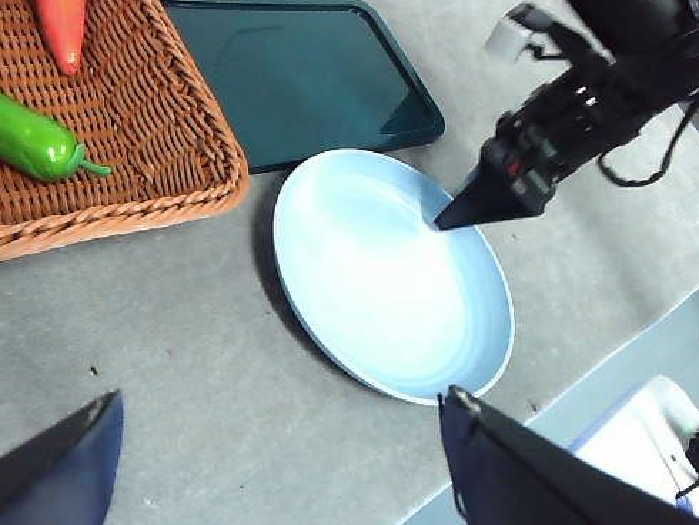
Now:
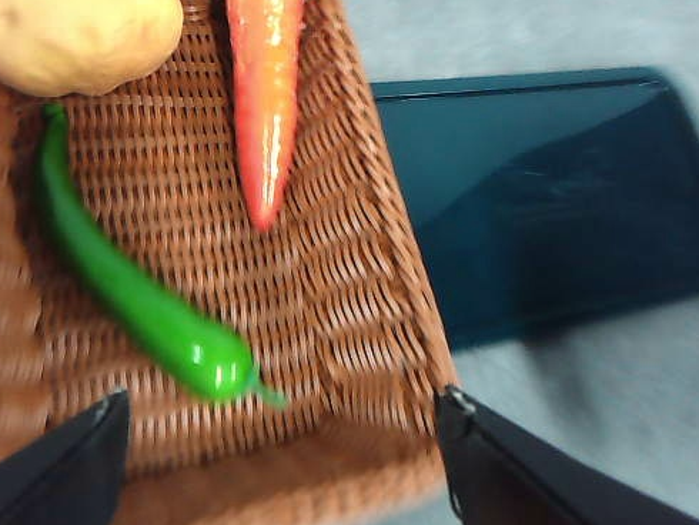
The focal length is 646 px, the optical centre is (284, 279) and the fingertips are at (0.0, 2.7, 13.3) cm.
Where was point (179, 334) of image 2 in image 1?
[14, 119]
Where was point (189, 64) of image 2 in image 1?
out of view
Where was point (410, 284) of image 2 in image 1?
[194, 83]
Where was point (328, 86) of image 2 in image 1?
out of view
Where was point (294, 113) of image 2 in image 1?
out of view
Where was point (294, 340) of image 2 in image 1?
[110, 155]
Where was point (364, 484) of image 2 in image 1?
[179, 202]
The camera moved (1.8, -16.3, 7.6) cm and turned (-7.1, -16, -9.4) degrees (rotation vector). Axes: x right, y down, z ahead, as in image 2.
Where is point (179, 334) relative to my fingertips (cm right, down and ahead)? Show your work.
Same point in image 1: (14, 119)
Lens distortion: small
With the camera's turn undone = (14, 119) rotated by (7.1, 16, 9.4) degrees = (236, 18)
Parallax in y = 18 − 334 = -316 px
Pixels from centre = 18 − 279 = -261 px
Depth = (focal length × move down − pixels from centre × move ahead) ÷ parallax = (646 × (-16.3) − (-261) × 7.6) ÷ (-316) = (-10529.8 − (-1983.6)) ÷ (-316) = -8546.2 ÷ (-316) = 27.0 cm
Right of the camera = (x − centre x) × depth ÷ focal length = (179 − 284) × 27.0 ÷ 646 = -4.4 cm
Down from the camera = (y − centre y) × depth ÷ focal length = (334 − 279) × 27.0 ÷ 646 = 2.3 cm
Offset = (right, down, depth) − fingertips = (-4.4, 2.3, 27.0) − (0.0, 2.7, 13.3) = (-4.4, -0.4, 13.7) cm
Between the fingers? no
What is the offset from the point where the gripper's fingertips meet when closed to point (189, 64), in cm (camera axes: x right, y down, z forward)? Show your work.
Same point in image 1: out of view, so can't triangulate
Depth by eye ≈ 35.1 cm
Right of the camera = (x − centre x) × depth ÷ focal length = (189 − 284) × 35.1 ÷ 646 = -5.2 cm
Down from the camera = (y − centre y) × depth ÷ focal length = (64 − 279) × 35.1 ÷ 646 = -11.7 cm
Offset = (right, down, depth) − fingertips = (-5.2, -11.7, 35.1) − (0.0, 2.7, 13.3) = (-5.2, -14.4, 21.8) cm
Between the fingers? no
